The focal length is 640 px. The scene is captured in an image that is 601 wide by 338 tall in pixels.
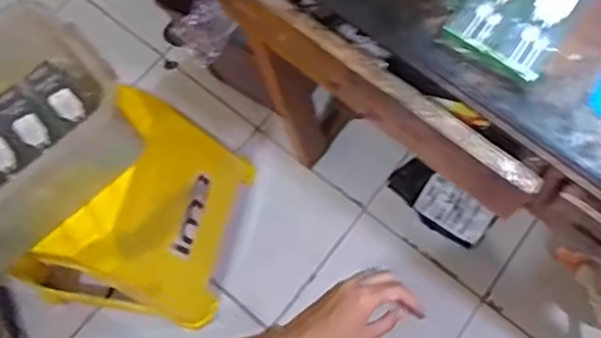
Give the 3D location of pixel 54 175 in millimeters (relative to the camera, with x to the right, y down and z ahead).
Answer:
(-284, 4, 807)

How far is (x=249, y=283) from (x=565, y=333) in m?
0.62

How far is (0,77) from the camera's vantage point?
874mm

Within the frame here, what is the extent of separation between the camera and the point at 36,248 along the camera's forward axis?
3.003ft

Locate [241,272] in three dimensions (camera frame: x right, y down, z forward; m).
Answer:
(-0.111, 0.204, 1.356)

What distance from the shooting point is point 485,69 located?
558 mm

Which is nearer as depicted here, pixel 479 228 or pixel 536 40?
pixel 536 40

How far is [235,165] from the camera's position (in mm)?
1186

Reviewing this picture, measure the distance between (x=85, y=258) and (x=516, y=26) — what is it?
0.65m

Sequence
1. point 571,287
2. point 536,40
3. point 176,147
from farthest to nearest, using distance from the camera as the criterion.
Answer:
1. point 571,287
2. point 176,147
3. point 536,40

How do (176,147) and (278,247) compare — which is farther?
(278,247)

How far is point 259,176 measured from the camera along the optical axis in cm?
136.1

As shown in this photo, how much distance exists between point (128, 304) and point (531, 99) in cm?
91.2

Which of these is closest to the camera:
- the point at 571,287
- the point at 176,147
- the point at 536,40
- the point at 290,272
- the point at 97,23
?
the point at 536,40

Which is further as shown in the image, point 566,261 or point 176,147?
point 566,261

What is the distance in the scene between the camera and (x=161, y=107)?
3.075 feet

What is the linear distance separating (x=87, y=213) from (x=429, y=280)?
652 mm

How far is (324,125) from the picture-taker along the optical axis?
4.356 ft

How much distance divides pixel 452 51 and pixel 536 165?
0.429 ft

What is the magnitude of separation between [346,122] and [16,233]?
66.5 cm

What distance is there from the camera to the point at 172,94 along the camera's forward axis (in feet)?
4.70

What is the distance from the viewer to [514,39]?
1.786ft

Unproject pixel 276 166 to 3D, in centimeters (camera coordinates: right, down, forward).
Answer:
(-4.4, -0.7, 135.2)
